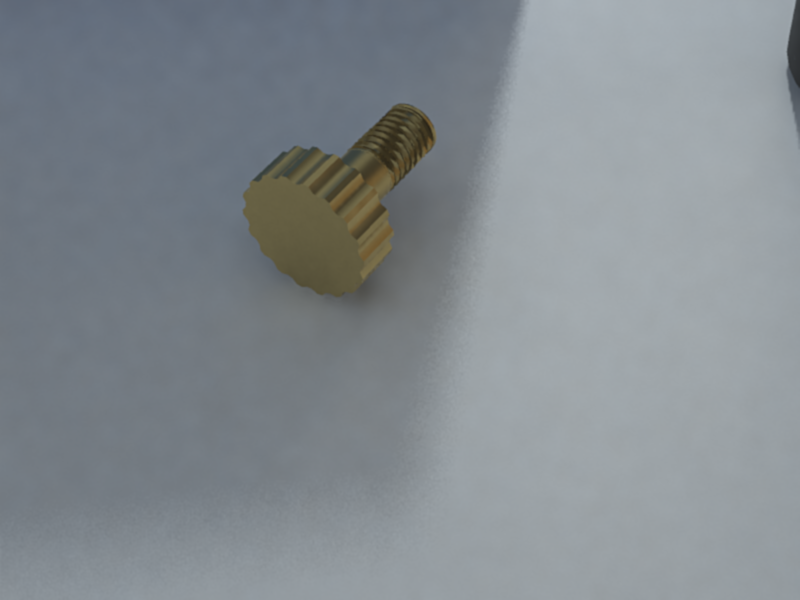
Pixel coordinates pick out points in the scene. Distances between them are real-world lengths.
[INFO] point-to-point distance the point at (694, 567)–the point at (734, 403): 50 mm
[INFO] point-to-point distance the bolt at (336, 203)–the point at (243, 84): 102 mm
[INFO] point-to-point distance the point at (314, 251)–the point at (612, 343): 79 mm
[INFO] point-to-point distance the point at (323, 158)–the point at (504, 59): 107 mm
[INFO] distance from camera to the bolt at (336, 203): 390 mm
